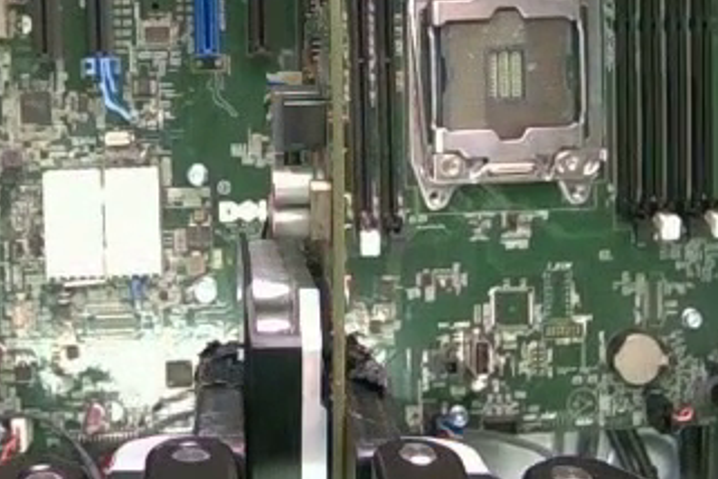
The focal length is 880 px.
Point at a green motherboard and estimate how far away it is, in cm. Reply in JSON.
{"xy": [495, 296], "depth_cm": 34.7}
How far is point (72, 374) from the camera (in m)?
0.344
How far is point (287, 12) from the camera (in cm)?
34.0
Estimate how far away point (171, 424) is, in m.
0.344
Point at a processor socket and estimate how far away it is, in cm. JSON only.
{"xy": [504, 39], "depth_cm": 34.1}
